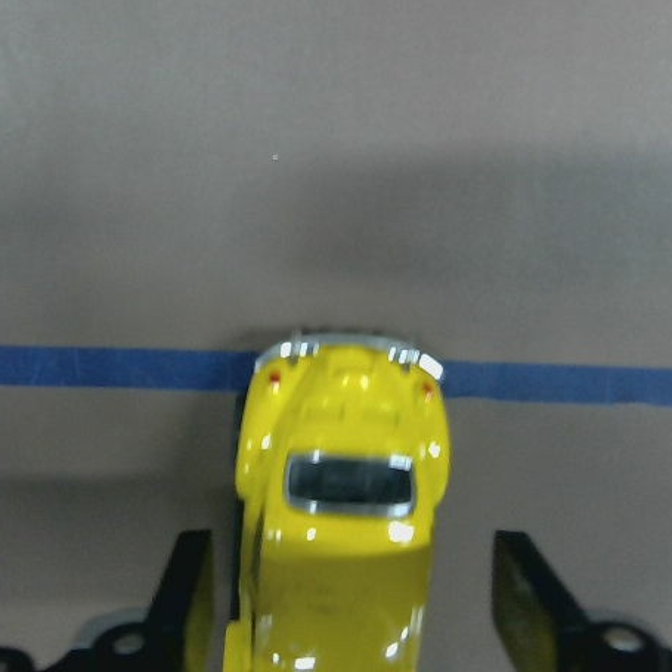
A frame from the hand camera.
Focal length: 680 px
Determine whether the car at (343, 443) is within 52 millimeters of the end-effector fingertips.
yes
